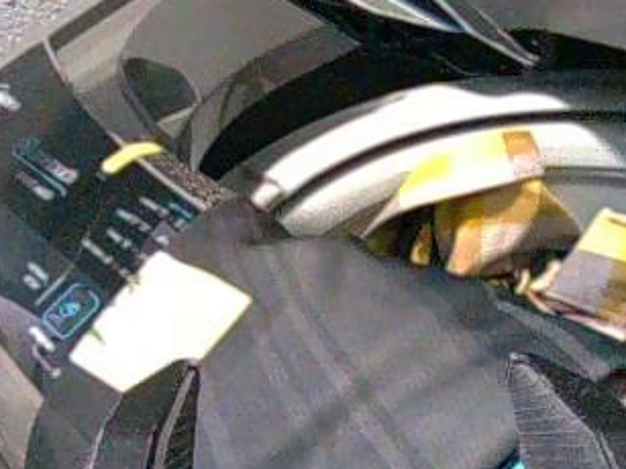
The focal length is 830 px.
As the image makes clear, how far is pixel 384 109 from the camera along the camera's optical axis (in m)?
0.53

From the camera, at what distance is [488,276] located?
0.51 meters

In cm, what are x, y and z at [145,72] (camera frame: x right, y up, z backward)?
(-8.6, 8.2, -41.6)

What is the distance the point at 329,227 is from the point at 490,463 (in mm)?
344

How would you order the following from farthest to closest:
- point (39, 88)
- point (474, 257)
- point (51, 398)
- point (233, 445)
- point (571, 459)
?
point (474, 257) → point (39, 88) → point (51, 398) → point (233, 445) → point (571, 459)

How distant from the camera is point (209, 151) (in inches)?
17.94

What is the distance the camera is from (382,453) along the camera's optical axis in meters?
0.18

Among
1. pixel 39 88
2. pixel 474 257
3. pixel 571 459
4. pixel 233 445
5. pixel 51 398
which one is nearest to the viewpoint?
pixel 571 459

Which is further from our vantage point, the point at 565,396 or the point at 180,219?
the point at 180,219

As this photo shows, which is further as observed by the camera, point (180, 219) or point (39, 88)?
point (39, 88)

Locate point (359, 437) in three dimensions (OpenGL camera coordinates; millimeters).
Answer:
(10, -45, -181)

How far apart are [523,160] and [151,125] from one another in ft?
0.72

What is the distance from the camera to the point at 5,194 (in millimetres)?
326

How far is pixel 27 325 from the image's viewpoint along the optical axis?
0.908 feet

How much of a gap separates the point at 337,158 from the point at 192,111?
4.53 inches

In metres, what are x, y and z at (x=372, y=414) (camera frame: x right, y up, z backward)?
(0.013, -0.040, -0.184)

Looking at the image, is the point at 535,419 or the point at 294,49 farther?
the point at 294,49

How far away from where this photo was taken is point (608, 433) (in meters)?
0.09

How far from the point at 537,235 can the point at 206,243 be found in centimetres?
29.1

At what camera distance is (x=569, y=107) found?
1.666ft

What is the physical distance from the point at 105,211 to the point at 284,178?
0.21 meters

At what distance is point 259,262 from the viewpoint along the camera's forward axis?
9.61 inches

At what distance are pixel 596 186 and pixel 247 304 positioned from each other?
1.118ft
